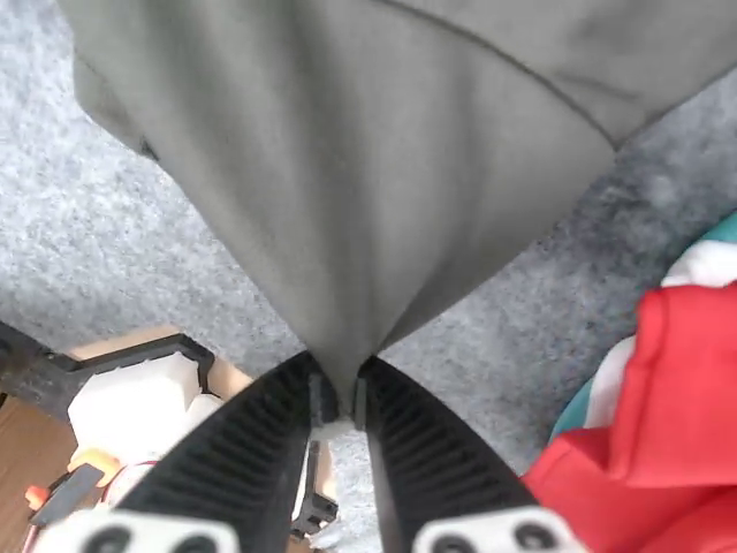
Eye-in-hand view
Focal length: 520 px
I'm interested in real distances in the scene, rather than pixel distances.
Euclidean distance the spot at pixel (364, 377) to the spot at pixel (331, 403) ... 10 mm
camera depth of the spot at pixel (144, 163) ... 165 mm
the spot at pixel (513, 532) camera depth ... 73 mm
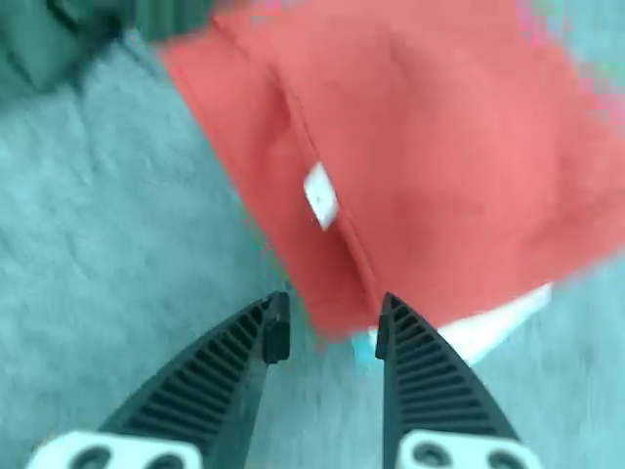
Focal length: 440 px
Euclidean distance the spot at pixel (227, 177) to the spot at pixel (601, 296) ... 266 mm
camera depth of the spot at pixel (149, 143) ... 232 mm
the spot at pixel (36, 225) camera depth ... 217 mm
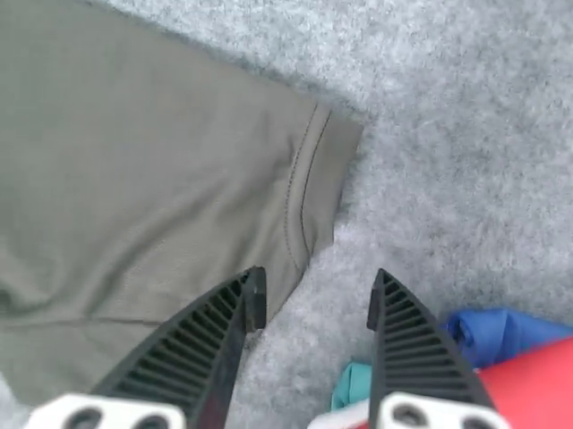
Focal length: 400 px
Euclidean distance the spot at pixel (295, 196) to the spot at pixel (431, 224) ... 77 mm
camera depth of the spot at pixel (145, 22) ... 191 mm
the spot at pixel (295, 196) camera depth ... 215 mm
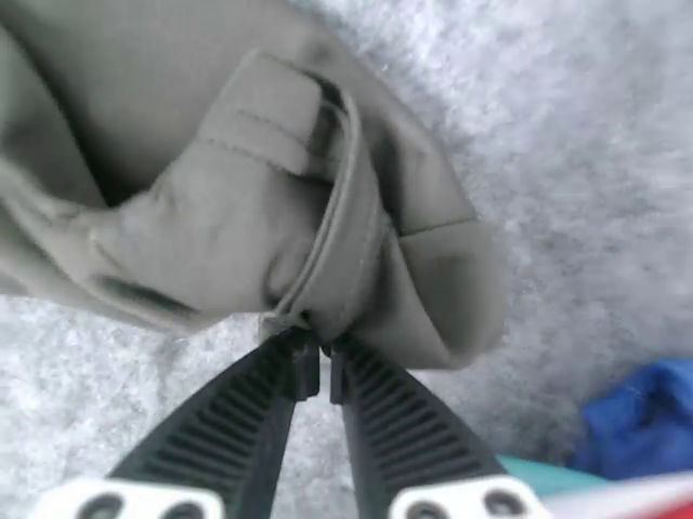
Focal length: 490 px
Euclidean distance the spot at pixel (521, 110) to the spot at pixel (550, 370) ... 81 mm
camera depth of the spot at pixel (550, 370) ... 156 mm
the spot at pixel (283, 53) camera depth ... 116 mm
